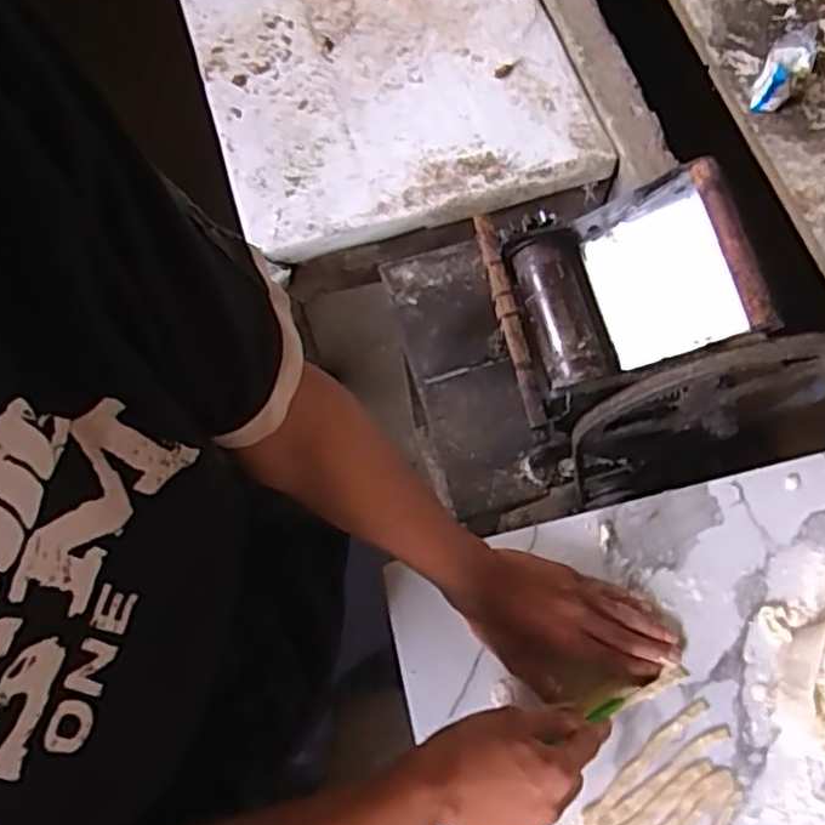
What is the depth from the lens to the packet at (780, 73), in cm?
105.9
